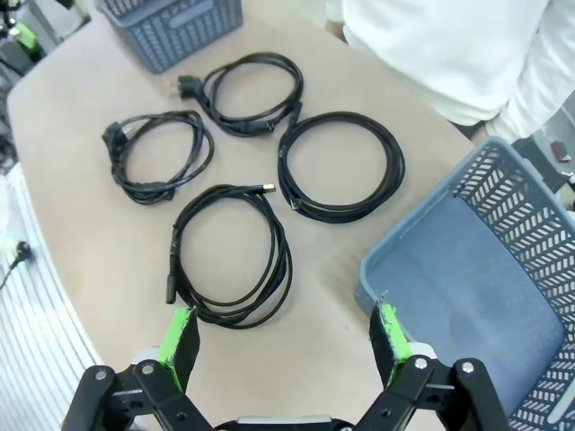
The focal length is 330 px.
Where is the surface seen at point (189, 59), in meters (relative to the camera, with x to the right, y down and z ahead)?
(-0.175, -0.291, 0.513)

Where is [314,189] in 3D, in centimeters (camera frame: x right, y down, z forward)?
(3.5, -4.2, 41.6)

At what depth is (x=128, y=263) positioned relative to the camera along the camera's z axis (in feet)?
1.310

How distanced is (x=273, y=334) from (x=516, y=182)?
0.327 m

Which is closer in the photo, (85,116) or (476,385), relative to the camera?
(476,385)

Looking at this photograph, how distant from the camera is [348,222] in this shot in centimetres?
39.5

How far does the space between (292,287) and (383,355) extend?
0.259 metres

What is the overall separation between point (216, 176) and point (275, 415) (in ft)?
1.031

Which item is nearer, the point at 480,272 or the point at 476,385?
the point at 476,385

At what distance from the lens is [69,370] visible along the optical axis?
485 mm

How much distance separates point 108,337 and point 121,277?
0.275ft

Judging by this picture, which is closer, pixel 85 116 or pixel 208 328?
pixel 208 328

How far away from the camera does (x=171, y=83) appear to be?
497 mm

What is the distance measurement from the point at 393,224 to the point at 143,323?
34.2 cm

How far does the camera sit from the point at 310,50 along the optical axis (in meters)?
0.501

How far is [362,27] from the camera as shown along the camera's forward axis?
459mm

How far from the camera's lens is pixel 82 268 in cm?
40.1

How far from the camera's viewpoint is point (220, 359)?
13.94 inches

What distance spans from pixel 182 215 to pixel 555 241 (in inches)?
18.09

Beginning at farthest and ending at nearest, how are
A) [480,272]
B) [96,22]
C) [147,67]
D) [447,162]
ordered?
[96,22], [147,67], [447,162], [480,272]

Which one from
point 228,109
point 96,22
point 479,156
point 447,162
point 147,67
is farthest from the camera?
point 96,22

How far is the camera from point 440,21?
34.9 centimetres

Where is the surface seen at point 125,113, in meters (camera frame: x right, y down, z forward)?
(-0.275, -0.185, 0.484)
